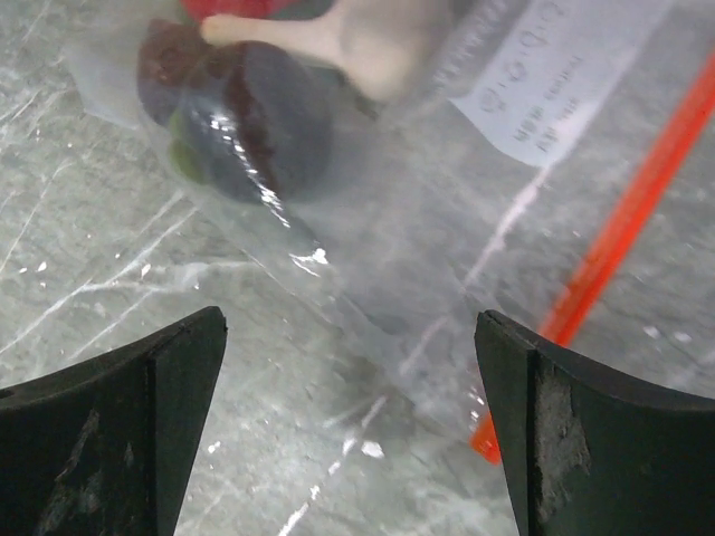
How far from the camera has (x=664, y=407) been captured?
0.063m

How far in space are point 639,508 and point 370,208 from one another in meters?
0.157

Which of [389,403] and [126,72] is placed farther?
[126,72]

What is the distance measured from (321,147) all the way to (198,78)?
2.34 inches

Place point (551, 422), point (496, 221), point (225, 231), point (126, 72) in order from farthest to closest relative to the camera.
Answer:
point (126, 72)
point (225, 231)
point (496, 221)
point (551, 422)

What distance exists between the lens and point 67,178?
0.248m

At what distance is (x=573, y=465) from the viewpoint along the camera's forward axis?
0.085 meters

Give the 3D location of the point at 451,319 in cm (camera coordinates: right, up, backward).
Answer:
(3.7, -2.3, -18.7)

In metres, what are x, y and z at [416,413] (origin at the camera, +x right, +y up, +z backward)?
(0.021, -0.062, -0.184)

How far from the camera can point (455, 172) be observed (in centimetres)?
19.8

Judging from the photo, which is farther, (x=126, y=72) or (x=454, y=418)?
(x=126, y=72)

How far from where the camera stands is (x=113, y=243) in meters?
0.233

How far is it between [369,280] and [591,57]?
0.461 feet

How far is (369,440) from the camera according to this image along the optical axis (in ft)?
0.611

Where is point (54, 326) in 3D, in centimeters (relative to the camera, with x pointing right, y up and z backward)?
(-16.7, -3.3, -23.2)

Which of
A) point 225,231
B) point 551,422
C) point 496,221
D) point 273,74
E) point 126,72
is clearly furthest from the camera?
point 126,72

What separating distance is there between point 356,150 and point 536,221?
0.089 m

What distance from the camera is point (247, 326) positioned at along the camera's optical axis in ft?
0.681

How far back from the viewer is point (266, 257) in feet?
0.694

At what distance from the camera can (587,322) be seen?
0.576ft

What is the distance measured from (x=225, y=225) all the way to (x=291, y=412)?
0.317 feet

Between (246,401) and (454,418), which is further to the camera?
(246,401)

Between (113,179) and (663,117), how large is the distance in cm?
27.1
